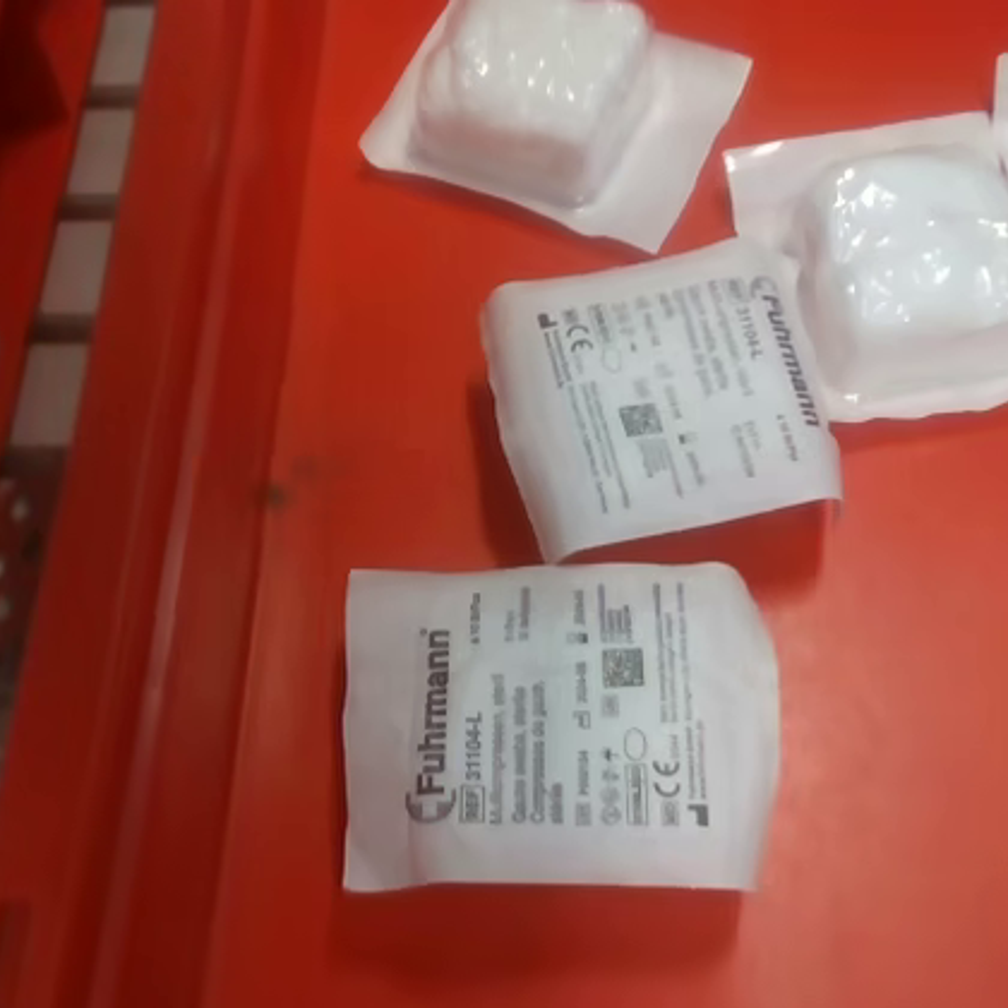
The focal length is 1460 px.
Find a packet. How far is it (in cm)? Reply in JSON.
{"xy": [560, 726], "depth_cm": 28.9}
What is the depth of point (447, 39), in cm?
37.9
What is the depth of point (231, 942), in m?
0.297
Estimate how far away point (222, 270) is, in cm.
30.2
